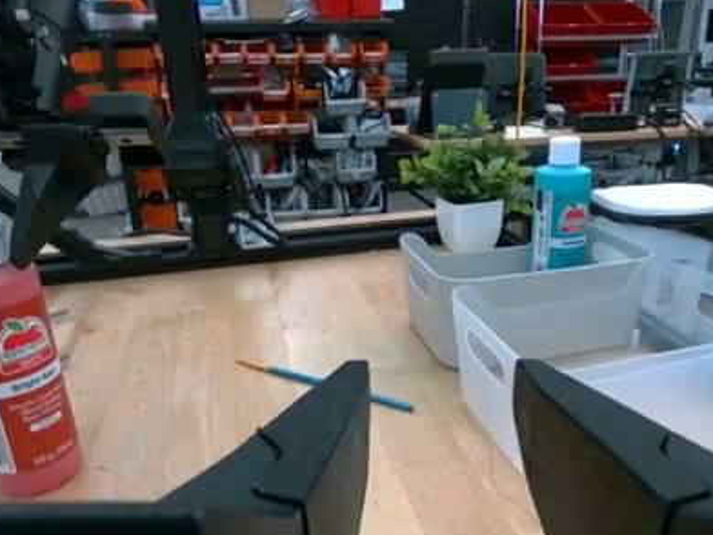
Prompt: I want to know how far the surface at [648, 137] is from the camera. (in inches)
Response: 99.1 inches

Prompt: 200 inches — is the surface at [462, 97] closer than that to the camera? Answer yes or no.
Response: Yes

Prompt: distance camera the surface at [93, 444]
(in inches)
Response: 15.9 inches

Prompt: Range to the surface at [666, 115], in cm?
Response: 268.8 centimeters

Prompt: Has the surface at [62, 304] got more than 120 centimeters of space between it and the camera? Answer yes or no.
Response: No

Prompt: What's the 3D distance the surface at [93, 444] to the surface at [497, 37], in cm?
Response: 529.5 centimeters

